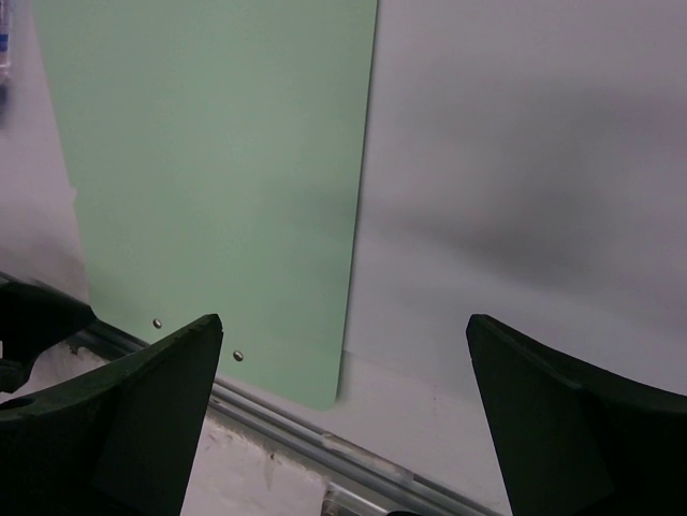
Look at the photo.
| axial distance tip to the green clipboard at column 210, row 115 | 133 mm. |
| the green clipboard at column 210, row 115 left or right of hand | Left. |
